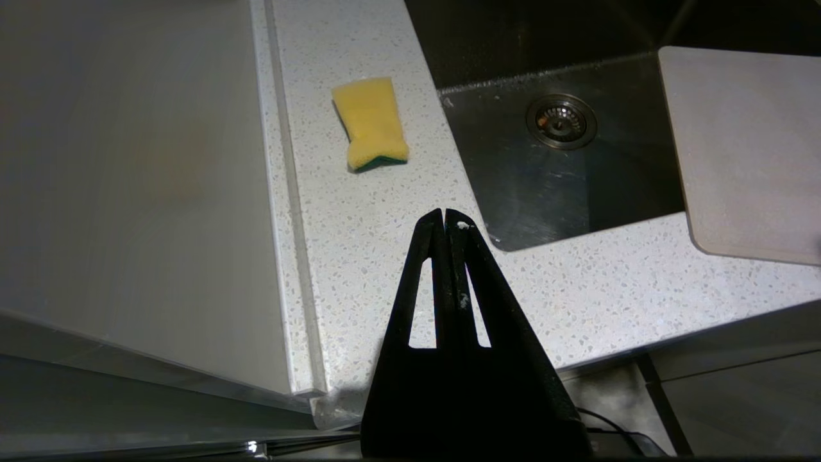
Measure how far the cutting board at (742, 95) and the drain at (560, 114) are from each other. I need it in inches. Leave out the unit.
11.7
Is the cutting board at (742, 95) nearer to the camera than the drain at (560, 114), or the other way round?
cutting board
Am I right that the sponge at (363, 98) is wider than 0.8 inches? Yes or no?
Yes
